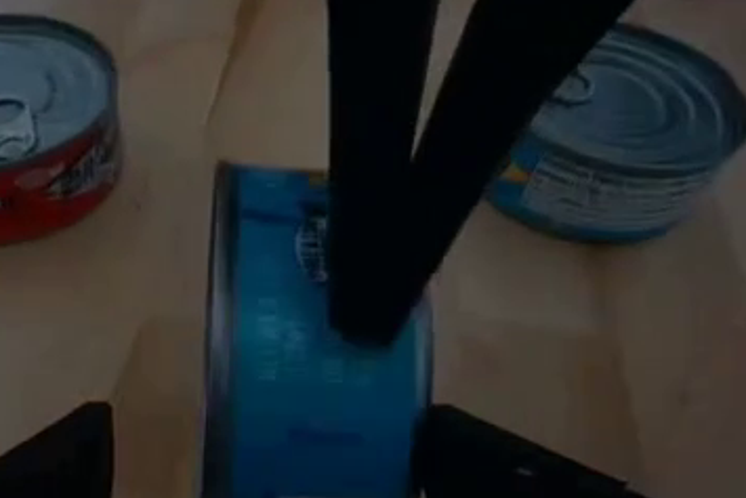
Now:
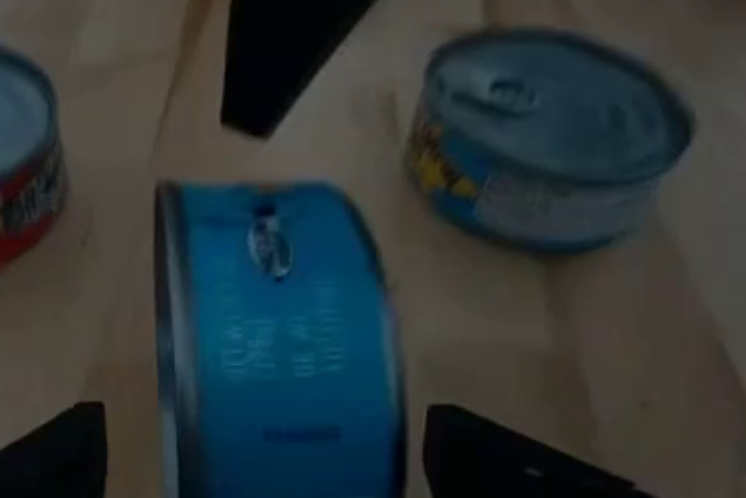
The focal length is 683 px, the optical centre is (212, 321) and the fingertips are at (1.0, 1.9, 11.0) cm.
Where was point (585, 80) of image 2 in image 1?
[643, 70]
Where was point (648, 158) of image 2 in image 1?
[704, 150]
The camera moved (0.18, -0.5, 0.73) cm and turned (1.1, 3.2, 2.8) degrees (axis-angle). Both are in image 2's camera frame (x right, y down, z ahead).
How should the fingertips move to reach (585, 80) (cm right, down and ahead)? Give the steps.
Same point in image 1: (643, 70)
Lens distortion: small
Without the rotation = (643, 70) rotated by (-1.1, -3.2, -2.8) degrees = (577, 74)
Disparity in x = 577 − 585 = -8 px, too small to triangulate
Depth by eye ≈ 23.1 cm
Right of the camera = (x − centre x) × depth / focal length = (585 − 212) × 23.1 / 683 = 12.6 cm
Down from the camera = (y − centre y) × depth / focal length = (80 − 321) × 23.1 / 683 = -8.2 cm
From the fingertips = (right, down, depth) − fingertips = (12.6, -8.2, 23.1) − (1.0, 1.9, 11.0) = (11.6, -10.1, 12.1) cm
Would the fingertips close on that exact spot? no
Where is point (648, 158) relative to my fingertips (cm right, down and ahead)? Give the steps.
Same point in image 1: (704, 150)
Lens distortion: small, but the shift is too small to rely on once the turn is undone
Depth by eye ≈ 20.7 cm
Right of the camera ≈ 13.4 cm
Down from the camera ≈ -5.0 cm
From the fingertips = (right, down, depth) − fingertips = (13.4, -5.0, 20.7) − (1.0, 1.9, 11.0) = (12.4, -6.9, 9.7) cm
Would the fingertips close on that exact spot? no
